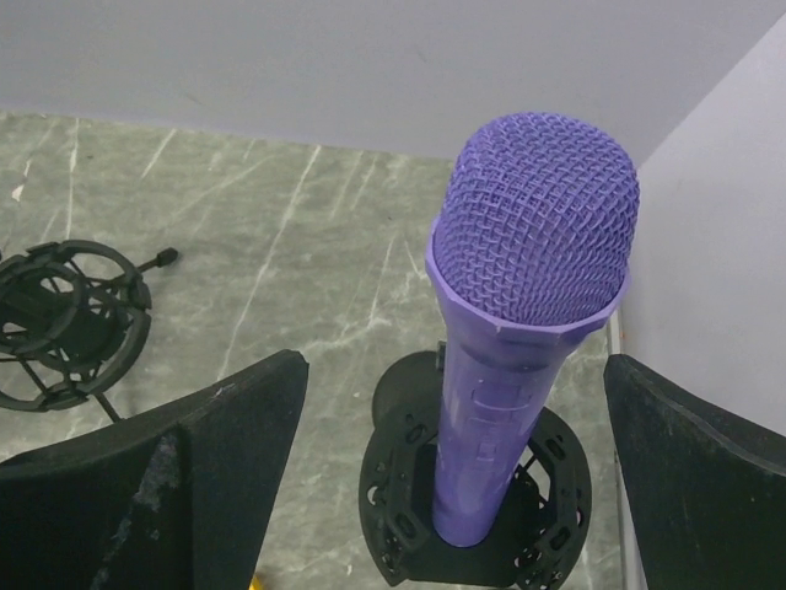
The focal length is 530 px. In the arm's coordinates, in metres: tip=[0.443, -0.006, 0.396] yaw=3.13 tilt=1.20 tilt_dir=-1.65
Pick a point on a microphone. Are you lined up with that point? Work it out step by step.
Microphone: pixel (529, 245)
Spot straight below the gripper: (452, 359)
Offset right in the image ≈ 0.008 m
Offset up in the image ≈ 0.012 m
Image right, in the arm's axes = (cos(yaw), sin(yaw)) = (cos(3.13), sin(3.13)) = (-1.000, 0.012)
Image up, in the arm's axes = (-sin(yaw), cos(yaw)) = (-0.012, -1.000)
Move = offset right × image right + offset up × image up = 0.008 × (-1.000, 0.012) + 0.012 × (-0.012, -1.000) = (-0.008, -0.012) m
New position = tip + move = (0.443, -0.006) + (-0.008, -0.012) = (0.435, -0.018) m
Distance to move = √((-0.008)² + (-0.012)²) = 0.014 m
Lined up (within 0.02 m)? 0.014 < 0.02, so yes
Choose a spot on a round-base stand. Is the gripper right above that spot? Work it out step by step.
Round-base stand: pixel (526, 556)
Spot straight below the gripper: (452, 359)
Offset right in the image ≈ 0.051 m
Offset up in the image ≈ -0.066 m
Image right, in the arm's axes = (cos(yaw), sin(yaw)) = (cos(3.13), sin(3.13)) = (-1.000, 0.012)
Image up, in the arm's axes = (-sin(yaw), cos(yaw)) = (-0.012, -1.000)
Move = offset right × image right + offset up × image up = 0.051 × (-1.000, 0.012) + (-0.066) × (-0.012, -1.000) = (-0.050, 0.067) m
New position = tip + move = (0.443, -0.006) + (-0.050, 0.067) = (0.393, 0.061) m
Distance to move = √((-0.050)² + 0.067²) = 0.084 m
Lined up (within 0.02 m)? 0.084 ≥ 0.02, so no
